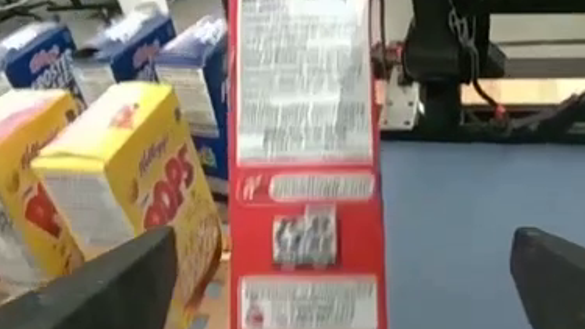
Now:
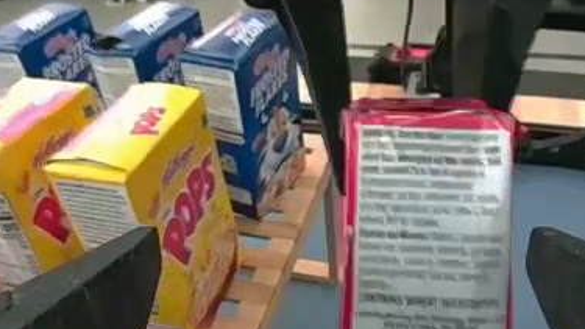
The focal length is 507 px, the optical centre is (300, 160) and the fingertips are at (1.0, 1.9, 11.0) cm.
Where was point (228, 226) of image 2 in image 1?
[209, 212]
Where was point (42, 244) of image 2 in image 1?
[36, 238]
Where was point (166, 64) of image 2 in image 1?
[142, 69]
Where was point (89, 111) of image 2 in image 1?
[71, 115]
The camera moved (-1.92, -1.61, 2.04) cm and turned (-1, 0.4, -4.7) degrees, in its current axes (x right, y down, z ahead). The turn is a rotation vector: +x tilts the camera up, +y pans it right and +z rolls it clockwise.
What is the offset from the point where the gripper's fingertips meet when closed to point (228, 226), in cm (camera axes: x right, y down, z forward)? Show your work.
Match in image 1: (209, 212)
Lens distortion: small
With the camera's turn undone = (209, 212) rotated by (1, -0.4, 4.7) degrees = (202, 195)
Parallax in y = 195 - 226 = -31 px
Pixels from centre = 195 - 160 = 35 px
Depth = (focal length * move down - pixels from centre * move ahead) / parallax = (507 * (-1.61) - 35 * 2.04) / (-31) = (-816.27 - 71.4) / (-31) = -887.67 / (-31) = 28.6 cm
Right of the camera = (x - centre x) * depth / focal length = (228 - 300) * 28.6 / 507 = -4.1 cm
Down from the camera = (y - centre y) * depth / focal length = (226 - 160) * 28.6 / 507 = 3.7 cm
Offset = (right, down, depth) - fingertips = (-4.1, 3.7, 28.6) - (1.0, 1.9, 11.0) = (-5.1, 1.8, 17.6) cm
Would closing now pinch that exact spot? no
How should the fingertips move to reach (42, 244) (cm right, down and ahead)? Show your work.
Match in image 1: (36, 238)
Lens distortion: small
With the camera's turn undone = (36, 238) rotated by (1, -0.4, 4.7) degrees = (27, 207)
Parallax in y = 207 - 244 = -37 px
Pixels from centre = 207 - 160 = 47 px
Depth = (focal length * move down - pixels from centre * move ahead) / parallax = (507 * (-1.61) - 47 * 2.04) / (-37) = (-816.27 - 95.88) / (-37) = -912.15 / (-37) = 24.7 cm
Right of the camera = (x - centre x) * depth / focal length = (42 - 300) * 24.7 / 507 = -12.6 cm
Down from the camera = (y - centre y) * depth / focal length = (244 - 160) * 24.7 / 507 = 4.1 cm
Offset = (right, down, depth) - fingertips = (-12.6, 4.1, 24.7) - (1.0, 1.9, 11.0) = (-13.6, 2.2, 13.7) cm
Would closing now pinch that exact spot? no
